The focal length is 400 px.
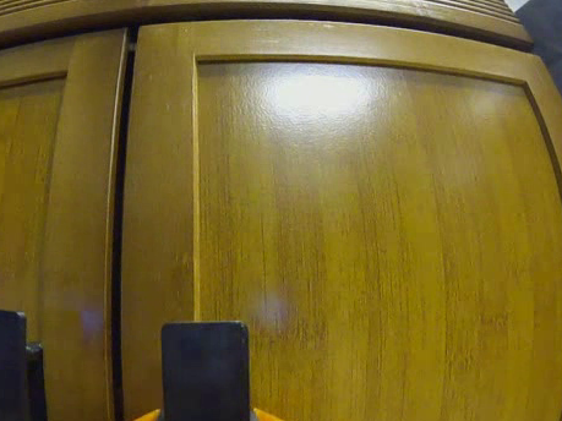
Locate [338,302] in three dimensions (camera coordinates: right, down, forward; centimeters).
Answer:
(2.6, 4.5, 16.7)

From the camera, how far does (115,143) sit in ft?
0.583

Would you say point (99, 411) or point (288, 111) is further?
point (288, 111)

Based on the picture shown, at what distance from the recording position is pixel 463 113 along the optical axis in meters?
0.202

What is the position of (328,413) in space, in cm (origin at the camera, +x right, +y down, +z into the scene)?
(2.5, 10.0, 15.3)

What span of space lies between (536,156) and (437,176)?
80mm

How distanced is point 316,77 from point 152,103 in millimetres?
87

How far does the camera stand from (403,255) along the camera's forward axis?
0.176 m

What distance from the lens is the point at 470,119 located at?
0.202 m

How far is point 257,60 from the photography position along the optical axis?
0.648 ft

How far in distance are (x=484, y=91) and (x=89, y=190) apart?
9.12 inches

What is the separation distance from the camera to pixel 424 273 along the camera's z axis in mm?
174

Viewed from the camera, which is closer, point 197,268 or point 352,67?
point 197,268

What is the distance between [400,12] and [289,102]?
0.117 m

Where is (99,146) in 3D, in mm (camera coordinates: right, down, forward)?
(-87, -37, 176)

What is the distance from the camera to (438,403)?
158 mm

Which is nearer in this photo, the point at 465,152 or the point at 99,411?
the point at 99,411

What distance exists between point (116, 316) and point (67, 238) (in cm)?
4.8

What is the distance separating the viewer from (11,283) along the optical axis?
5.99 inches

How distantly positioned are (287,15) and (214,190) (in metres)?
0.135

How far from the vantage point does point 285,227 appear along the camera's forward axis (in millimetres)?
174
